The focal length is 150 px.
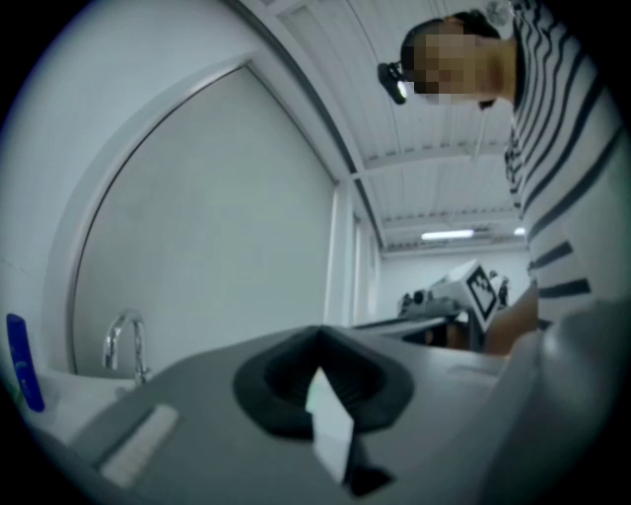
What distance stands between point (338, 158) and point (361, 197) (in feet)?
2.938

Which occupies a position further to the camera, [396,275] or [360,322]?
[396,275]

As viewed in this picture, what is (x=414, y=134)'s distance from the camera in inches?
49.49

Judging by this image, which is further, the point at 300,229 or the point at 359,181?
the point at 359,181

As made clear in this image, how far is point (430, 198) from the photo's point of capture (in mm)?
2183

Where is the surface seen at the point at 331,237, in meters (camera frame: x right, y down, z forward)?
(0.159, -0.169, 1.574)

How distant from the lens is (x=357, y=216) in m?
2.523

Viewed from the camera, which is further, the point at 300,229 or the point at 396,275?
the point at 396,275

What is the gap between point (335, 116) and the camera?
1100 millimetres

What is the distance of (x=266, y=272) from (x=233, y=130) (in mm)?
793

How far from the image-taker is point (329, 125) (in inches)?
50.83

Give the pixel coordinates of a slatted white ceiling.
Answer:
[414, 100]

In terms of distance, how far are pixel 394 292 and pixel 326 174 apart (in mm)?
3679

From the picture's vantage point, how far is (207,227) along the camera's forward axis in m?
0.511

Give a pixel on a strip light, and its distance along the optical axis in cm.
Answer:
(450,234), 263.3 cm

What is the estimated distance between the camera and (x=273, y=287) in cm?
81.1

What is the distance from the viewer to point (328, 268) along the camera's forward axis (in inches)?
57.72

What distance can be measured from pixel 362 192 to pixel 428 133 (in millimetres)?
1312

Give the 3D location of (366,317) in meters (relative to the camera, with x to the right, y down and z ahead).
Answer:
(0.756, 0.985, 2.113)
